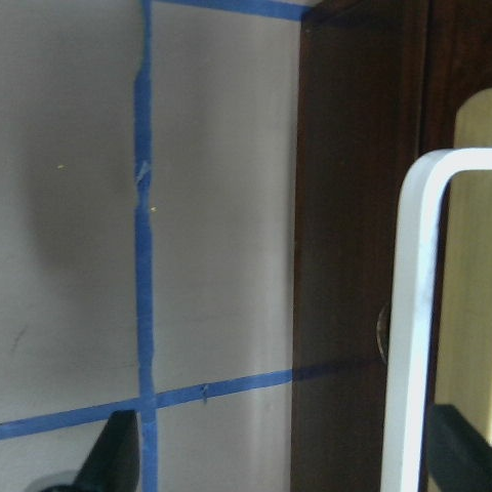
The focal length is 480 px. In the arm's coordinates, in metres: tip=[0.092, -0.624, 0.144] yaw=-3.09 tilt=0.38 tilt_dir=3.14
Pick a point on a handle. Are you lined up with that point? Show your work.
Handle: at (432, 171)
Where the gripper would land: (176, 313)
Error right in the image ≈ 0.052 m
Error up in the image ≈ 0.080 m
Image right, in the arm's axes = (cos(yaw), sin(yaw)) = (cos(-3.09), sin(-3.09)) = (-0.999, -0.052)
Image up, in the arm's axes = (-sin(yaw), cos(yaw)) = (0.052, -0.999)
Move = error right * image right + error up * image up = 0.052 * (-0.999, -0.052) + 0.080 * (0.052, -0.999) = (-0.048, -0.083) m
New position = tip + move = (0.092, -0.624) + (-0.048, -0.083) = (0.044, -0.707) m
Distance to move = sqrt((-0.048)^2 + (-0.083)^2) = 0.096 m
Lined up (within 0.02 m)? 0.096 >= 0.02, so no
